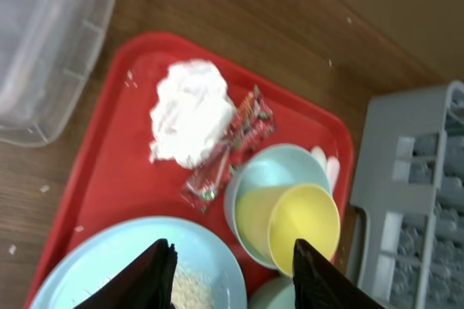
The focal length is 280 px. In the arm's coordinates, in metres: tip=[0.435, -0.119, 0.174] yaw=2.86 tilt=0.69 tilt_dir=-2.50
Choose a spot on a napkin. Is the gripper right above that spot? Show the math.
Napkin: pixel (187, 112)
Going straight down, the gripper lands at: (144, 203)
Error right in the picture ≈ 0.033 m
Error up in the picture ≈ 0.085 m
Picture right, in the arm's axes = (cos(yaw), sin(yaw)) = (cos(2.86), sin(2.86)) = (-0.961, 0.278)
Picture up, in the arm's axes = (-sin(yaw), cos(yaw)) = (-0.278, -0.961)
Move = error right * picture right + error up * picture up = 0.033 * (-0.961, 0.278) + 0.085 * (-0.278, -0.961) = (-0.055, -0.073) m
New position = tip + move = (0.435, -0.119) + (-0.055, -0.073) = (0.380, -0.192) m
Length of the move = sqrt((-0.055)^2 + (-0.073)^2) = 0.091 m
Lined up (within 0.02 m)? 0.091 >= 0.02, so no
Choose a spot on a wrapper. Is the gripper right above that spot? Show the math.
Wrapper: pixel (238, 136)
Going straight down, the gripper lands at: (144, 203)
Error right in the picture ≈ 0.088 m
Error up in the picture ≈ 0.066 m
Picture right, in the arm's axes = (cos(yaw), sin(yaw)) = (cos(2.86), sin(2.86)) = (-0.961, 0.278)
Picture up, in the arm's axes = (-sin(yaw), cos(yaw)) = (-0.278, -0.961)
Move = error right * picture right + error up * picture up = 0.088 * (-0.961, 0.278) + 0.066 * (-0.278, -0.961) = (-0.103, -0.039) m
New position = tip + move = (0.435, -0.119) + (-0.103, -0.039) = (0.332, -0.158) m
Length of the move = sqrt((-0.103)^2 + (-0.039)^2) = 0.110 m
Lined up (within 0.02 m)? 0.110 >= 0.02, so no
